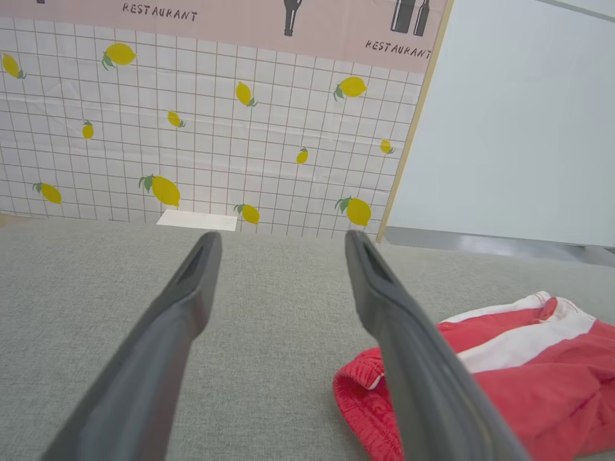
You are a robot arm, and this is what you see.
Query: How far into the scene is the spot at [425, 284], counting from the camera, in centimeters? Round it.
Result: 39 cm.
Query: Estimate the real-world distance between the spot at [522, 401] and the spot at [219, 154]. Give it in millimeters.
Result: 806 mm.
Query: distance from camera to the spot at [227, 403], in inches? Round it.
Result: 8 in.
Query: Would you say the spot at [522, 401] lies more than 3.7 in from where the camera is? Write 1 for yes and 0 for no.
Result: 1
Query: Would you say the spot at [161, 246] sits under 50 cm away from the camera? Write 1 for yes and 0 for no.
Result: 1
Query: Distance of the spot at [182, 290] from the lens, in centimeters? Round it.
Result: 8 cm.
